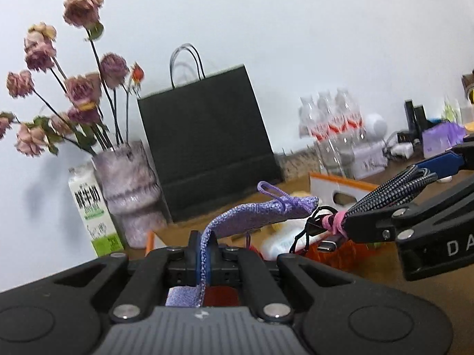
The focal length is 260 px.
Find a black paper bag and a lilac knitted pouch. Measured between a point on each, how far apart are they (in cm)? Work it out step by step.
Black paper bag: pixel (205, 131), depth ≈ 55.5 cm
Lilac knitted pouch: pixel (243, 218), depth ≈ 13.3 cm
Difference in the image plane ≈ 11.6 cm
Depth difference = 55.5 − 13.3 = 42.2 cm
Straight-line distance = √(difference in the image plane² + depth difference²) = √(11.6² + 42.2²) = 43.8 cm
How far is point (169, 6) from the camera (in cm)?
60.4
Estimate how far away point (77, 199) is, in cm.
57.4
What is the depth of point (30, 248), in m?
0.705
